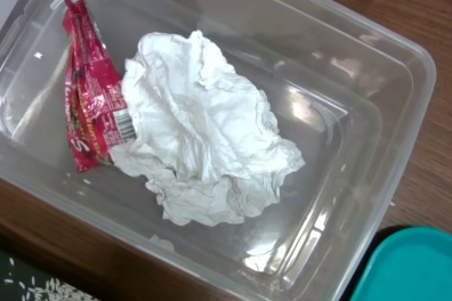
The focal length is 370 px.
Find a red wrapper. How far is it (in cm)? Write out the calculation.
Position in the image: (97, 114)
Opposite edges: (66, 86), (118, 73)
Size in pixels = √((118 - 66)² + (86 - 73)²) = 54 px
Real size ≈ 4.3 cm
Distance from the camera = focal length · real size / size in pixels = 370 · 4.3 / 54 = 29.5 cm
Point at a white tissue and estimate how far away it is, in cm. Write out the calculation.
Position in the image: (209, 151)
Opposite edges: (126, 60), (263, 209)
Size in pixels = √((263 - 126)² + (209 - 60)²) = 202 px
Real size ≈ 16.3 cm
Distance from the camera = focal length · real size / size in pixels = 370 · 16.3 / 202 = 29.9 cm
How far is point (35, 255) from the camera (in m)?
0.315
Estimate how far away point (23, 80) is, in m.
0.323
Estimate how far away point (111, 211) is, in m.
0.315
